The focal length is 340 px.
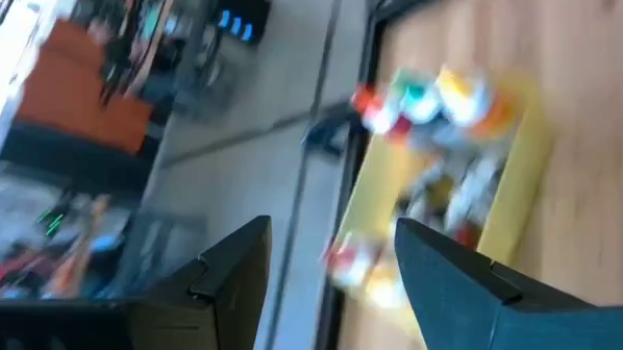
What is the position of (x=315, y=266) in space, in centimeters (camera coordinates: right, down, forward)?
(1.8, 46.1, 170.5)

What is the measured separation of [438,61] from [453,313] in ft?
1.098

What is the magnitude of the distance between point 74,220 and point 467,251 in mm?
3107

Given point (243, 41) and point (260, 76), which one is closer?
point (260, 76)

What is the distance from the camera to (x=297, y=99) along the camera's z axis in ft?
7.744

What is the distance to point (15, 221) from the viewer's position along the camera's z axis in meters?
3.067

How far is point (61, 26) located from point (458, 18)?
4.287 meters

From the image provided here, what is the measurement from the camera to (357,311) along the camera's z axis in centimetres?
34.3

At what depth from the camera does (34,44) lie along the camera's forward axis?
10.808ft

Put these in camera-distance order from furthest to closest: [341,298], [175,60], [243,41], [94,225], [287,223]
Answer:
[243,41]
[175,60]
[94,225]
[287,223]
[341,298]

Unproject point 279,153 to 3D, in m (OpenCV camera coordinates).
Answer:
(-0.217, -0.145, 2.313)

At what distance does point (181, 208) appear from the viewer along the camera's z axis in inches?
138.49

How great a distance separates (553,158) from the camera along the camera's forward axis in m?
0.245

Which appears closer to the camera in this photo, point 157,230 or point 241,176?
point 241,176

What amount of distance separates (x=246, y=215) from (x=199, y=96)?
1508 mm

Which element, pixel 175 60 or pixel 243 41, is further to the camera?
pixel 243 41

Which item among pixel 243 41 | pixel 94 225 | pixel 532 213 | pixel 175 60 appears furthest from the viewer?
pixel 243 41

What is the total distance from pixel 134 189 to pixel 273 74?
2.434m

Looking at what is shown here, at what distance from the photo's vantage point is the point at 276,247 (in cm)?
202.1

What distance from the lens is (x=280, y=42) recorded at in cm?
287.1

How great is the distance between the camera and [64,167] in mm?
3640

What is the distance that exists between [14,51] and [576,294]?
4472mm

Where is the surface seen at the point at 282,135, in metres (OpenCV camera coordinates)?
(-0.200, -0.272, 2.363)
